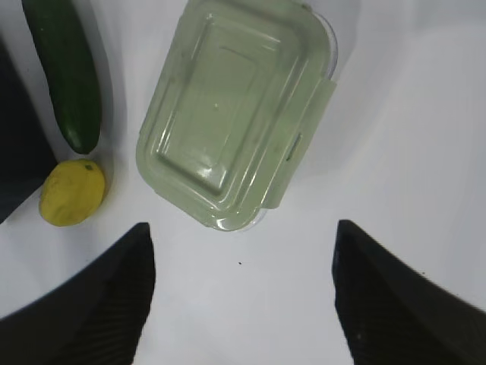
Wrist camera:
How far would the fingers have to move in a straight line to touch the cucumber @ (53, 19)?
Approx. 291 millimeters

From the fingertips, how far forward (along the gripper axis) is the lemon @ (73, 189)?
Approx. 181 millimeters

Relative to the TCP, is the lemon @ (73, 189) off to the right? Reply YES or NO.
NO

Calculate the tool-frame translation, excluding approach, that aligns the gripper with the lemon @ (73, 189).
Left: 137 millimeters, down: 72 millimeters

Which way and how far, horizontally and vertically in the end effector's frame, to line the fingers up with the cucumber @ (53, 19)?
Left: 152 millimeters, up: 57 millimeters

